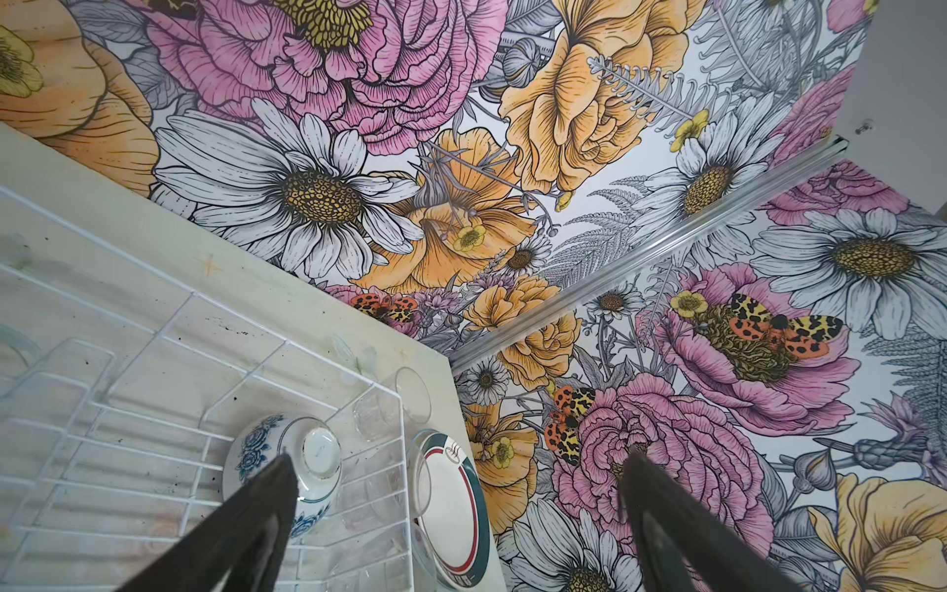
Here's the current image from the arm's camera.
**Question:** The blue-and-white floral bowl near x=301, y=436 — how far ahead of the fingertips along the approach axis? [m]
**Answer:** approximately 0.160 metres

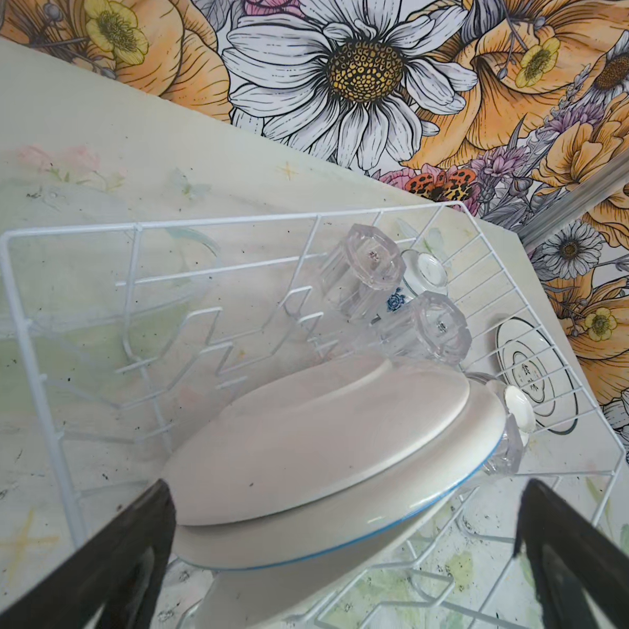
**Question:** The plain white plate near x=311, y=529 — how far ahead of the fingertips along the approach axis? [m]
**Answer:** approximately 0.021 metres

